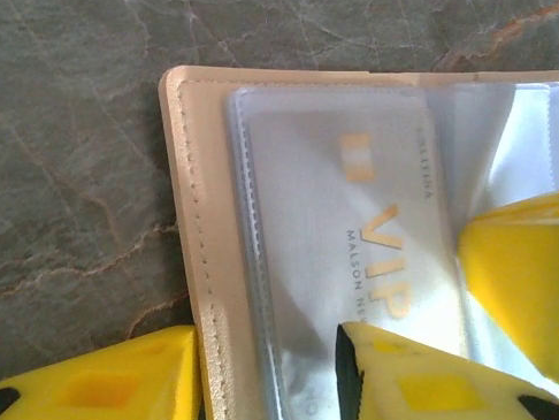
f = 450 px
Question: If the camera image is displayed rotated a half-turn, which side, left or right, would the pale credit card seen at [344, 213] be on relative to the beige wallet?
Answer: Left.

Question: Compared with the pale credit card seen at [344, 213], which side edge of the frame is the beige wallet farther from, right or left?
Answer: Right.

